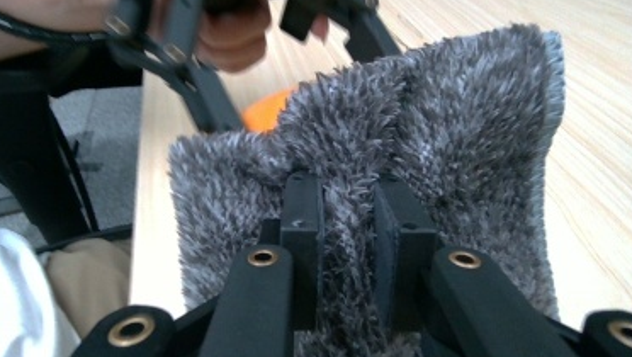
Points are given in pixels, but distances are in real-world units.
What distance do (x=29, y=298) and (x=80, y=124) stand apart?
1.438 metres

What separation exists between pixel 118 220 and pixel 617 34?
3.996 ft

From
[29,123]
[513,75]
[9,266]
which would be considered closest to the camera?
[513,75]

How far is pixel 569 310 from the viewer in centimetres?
19.1

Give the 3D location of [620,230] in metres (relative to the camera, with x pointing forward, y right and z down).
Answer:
(0.220, 0.178, 0.030)

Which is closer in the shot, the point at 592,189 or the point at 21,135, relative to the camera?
the point at 592,189

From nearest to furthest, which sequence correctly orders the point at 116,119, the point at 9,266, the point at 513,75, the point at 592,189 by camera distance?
the point at 513,75, the point at 592,189, the point at 9,266, the point at 116,119

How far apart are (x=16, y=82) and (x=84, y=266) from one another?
166 mm

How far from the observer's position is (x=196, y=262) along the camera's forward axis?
92 millimetres

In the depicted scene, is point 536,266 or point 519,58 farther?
point 536,266

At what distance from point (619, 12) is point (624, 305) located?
1.161ft

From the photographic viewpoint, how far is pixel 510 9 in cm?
41.6

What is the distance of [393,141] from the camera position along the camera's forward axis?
9.3 centimetres

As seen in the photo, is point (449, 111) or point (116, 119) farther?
point (116, 119)

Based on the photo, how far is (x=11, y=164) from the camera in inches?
15.25

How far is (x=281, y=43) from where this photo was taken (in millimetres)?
399

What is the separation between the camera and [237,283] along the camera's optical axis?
0.200 feet

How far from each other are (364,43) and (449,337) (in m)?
0.140

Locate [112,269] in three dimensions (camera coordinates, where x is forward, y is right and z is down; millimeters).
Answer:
(313, -176, 79)

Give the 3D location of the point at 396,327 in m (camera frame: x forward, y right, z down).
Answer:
(0.080, 0.017, 0.032)

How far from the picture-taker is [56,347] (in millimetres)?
252

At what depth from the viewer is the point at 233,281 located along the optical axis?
0.202 ft

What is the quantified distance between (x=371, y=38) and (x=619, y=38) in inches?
13.35
